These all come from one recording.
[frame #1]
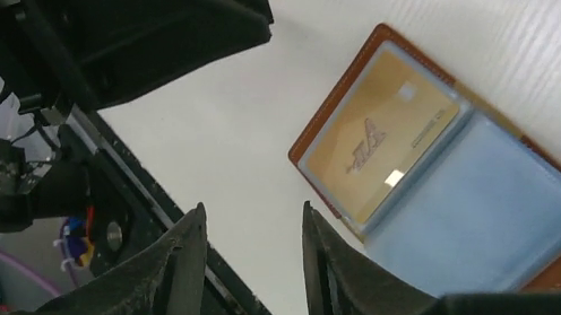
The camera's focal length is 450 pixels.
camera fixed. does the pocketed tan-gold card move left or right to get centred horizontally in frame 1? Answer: Left.
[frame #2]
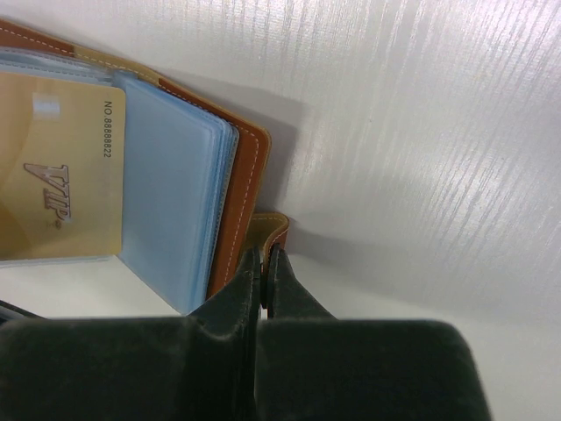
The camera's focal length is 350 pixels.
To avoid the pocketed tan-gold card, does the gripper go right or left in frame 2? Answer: Right.
